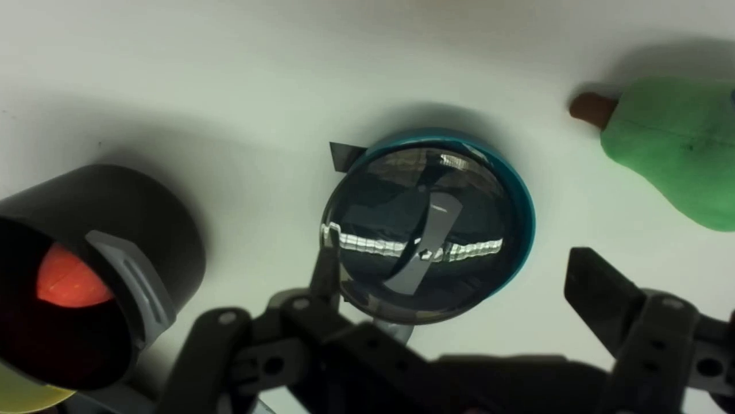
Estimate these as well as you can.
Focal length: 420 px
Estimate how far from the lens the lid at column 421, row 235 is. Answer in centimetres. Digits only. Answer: 23.5
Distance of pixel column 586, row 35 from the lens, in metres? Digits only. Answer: 0.207
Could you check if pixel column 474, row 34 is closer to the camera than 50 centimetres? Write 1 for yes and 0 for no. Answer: 1
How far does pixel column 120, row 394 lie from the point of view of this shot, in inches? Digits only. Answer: 13.3
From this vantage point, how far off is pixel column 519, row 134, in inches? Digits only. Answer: 9.2
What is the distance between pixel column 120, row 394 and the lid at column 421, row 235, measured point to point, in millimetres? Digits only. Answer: 284
